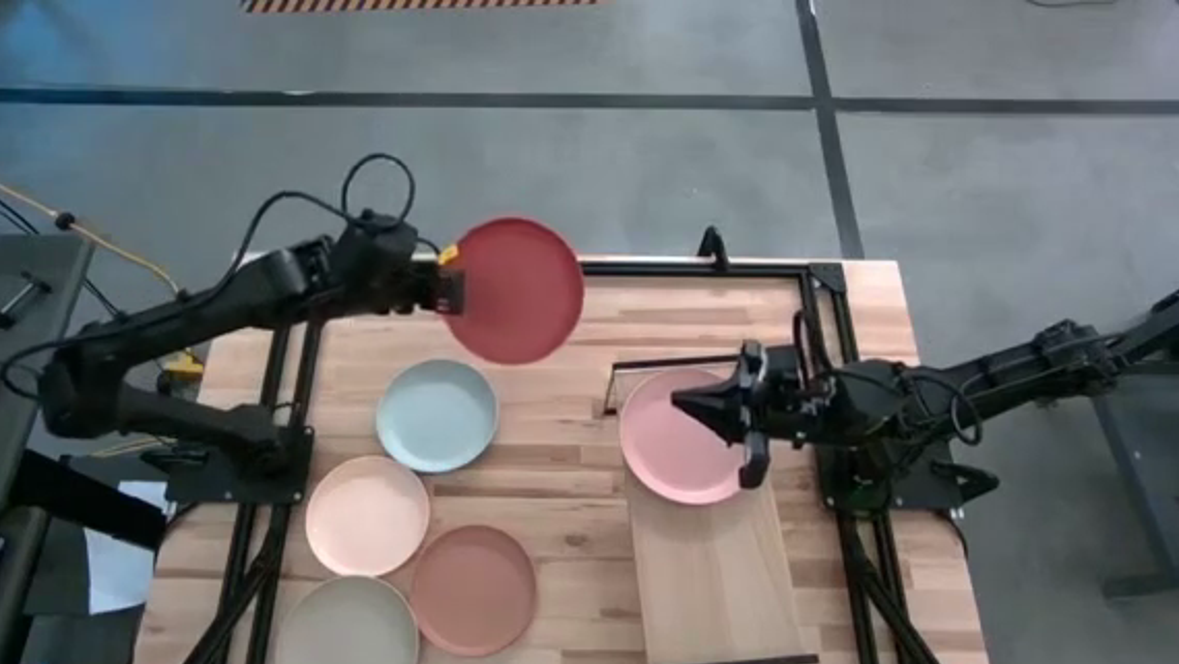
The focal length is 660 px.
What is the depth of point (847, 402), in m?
0.644
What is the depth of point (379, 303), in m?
0.781
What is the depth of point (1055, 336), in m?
0.707
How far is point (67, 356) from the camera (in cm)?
69.9
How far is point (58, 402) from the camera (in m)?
0.668
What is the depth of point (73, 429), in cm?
68.0
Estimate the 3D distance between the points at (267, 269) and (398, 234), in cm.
14.0
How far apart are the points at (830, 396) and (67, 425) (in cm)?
79.3
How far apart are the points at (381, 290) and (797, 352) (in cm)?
46.8
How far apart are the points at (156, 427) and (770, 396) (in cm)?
70.7
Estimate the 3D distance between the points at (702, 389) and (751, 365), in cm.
8.4
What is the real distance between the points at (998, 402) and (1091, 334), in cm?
12.1
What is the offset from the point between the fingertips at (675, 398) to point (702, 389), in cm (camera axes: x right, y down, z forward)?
2.9, -0.9, -0.4
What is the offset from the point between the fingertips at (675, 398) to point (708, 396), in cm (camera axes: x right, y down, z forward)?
3.5, -0.2, -0.4
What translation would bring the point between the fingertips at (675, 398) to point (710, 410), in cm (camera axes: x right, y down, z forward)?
3.6, 1.3, -1.3
